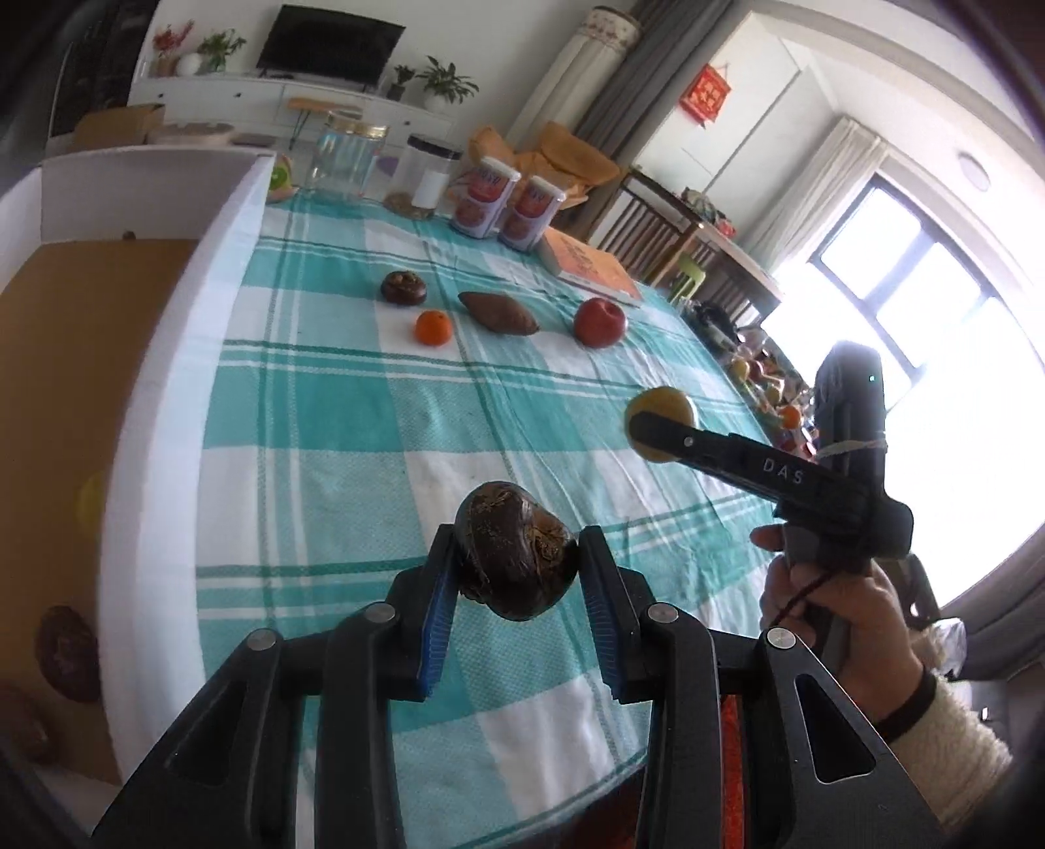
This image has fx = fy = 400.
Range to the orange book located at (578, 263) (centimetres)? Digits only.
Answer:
63.8
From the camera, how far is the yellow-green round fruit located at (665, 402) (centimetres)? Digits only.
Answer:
23.0
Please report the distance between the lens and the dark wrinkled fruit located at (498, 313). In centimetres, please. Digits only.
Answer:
40.0
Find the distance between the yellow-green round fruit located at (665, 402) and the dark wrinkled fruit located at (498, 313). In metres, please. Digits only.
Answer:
0.226
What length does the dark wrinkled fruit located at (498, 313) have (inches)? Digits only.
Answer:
2.7
